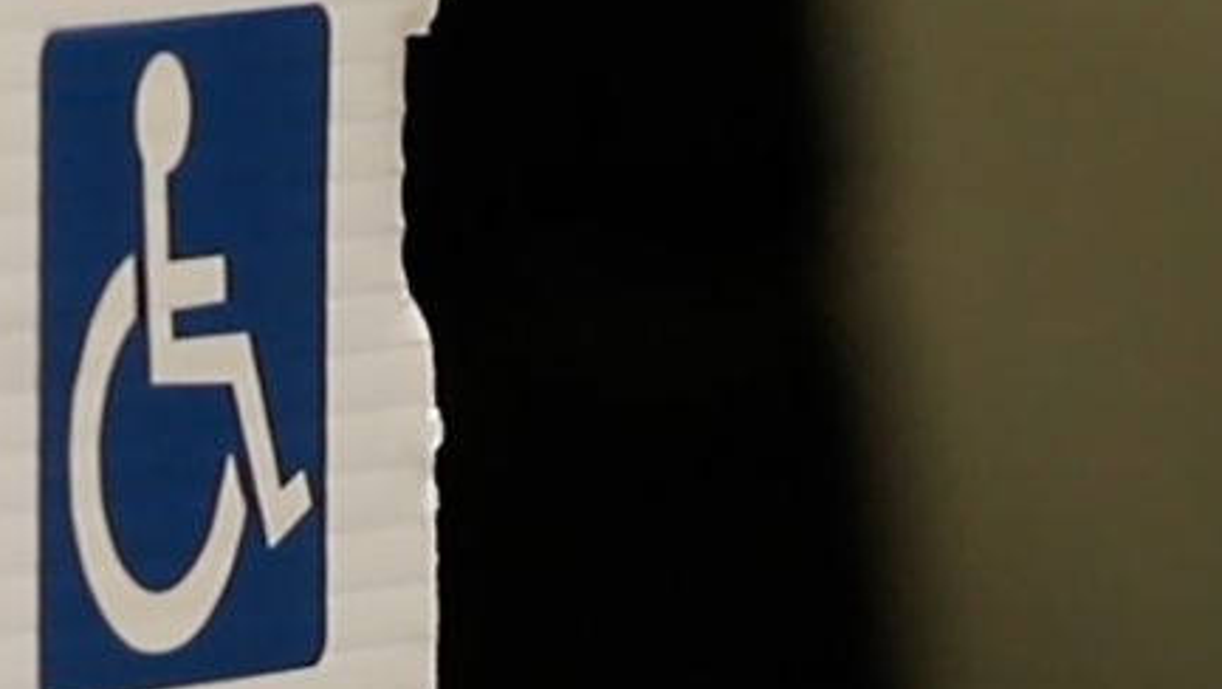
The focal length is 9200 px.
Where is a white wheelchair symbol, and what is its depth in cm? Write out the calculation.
Pixel: (167, 362)
Endpoints: (162, 49), (176, 645)
Apparent size = sqrt((176 - 162)^2 + (645 - 49)^2) = 596 px
True size ≈ 8.9 cm
Distance from the camera = focal length * true size / apparent size = 9200 * 8.9 / 596 = 137.4 cm
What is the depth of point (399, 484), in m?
1.42
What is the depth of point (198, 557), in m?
1.39
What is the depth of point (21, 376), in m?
1.35
